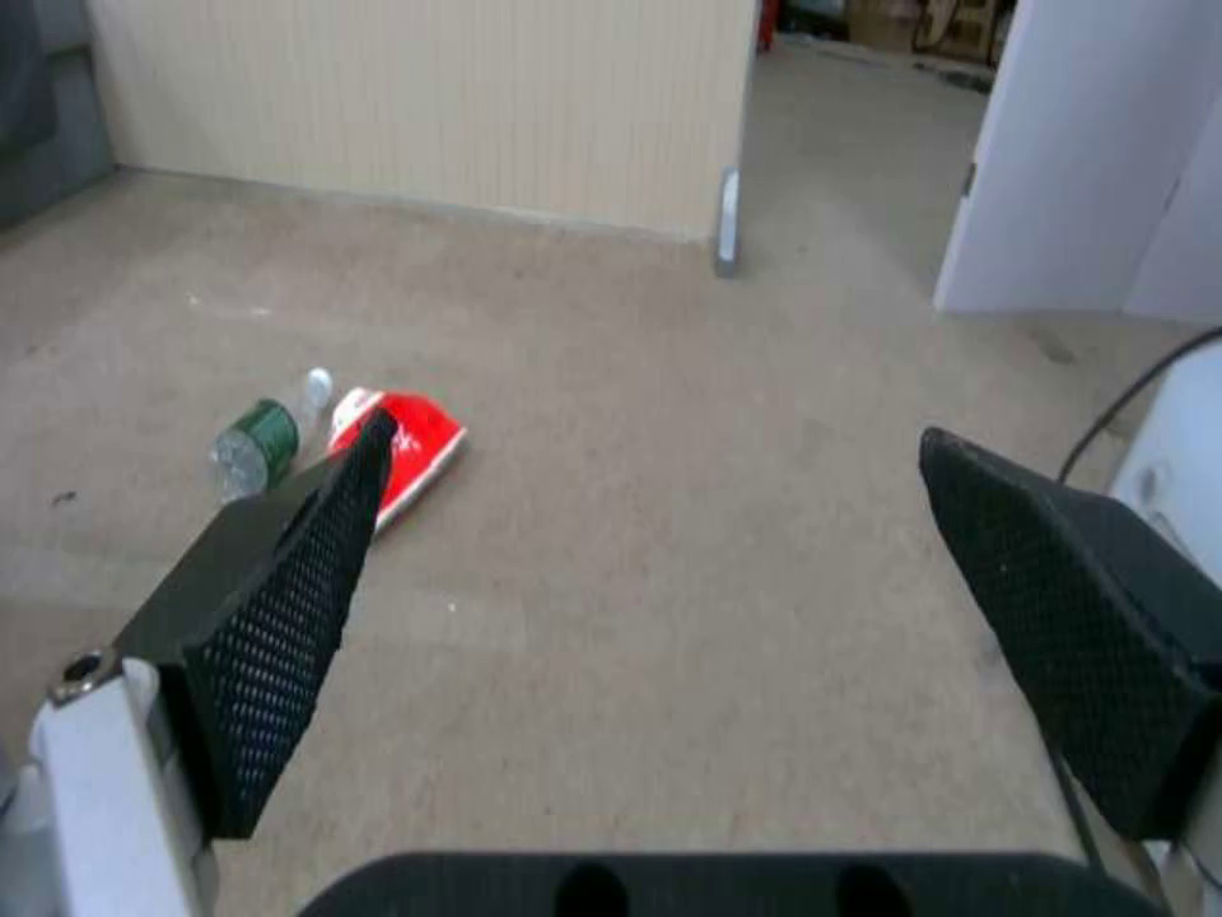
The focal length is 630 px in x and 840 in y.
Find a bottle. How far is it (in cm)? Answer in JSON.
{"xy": [256, 447], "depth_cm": 62.2}
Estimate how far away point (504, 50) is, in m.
1.136
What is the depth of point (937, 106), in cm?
255.8
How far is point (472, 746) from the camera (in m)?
0.481
